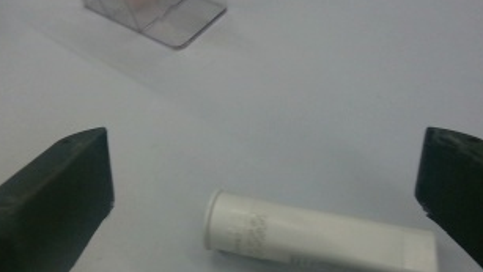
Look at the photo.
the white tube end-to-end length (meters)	0.086
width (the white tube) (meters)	0.019
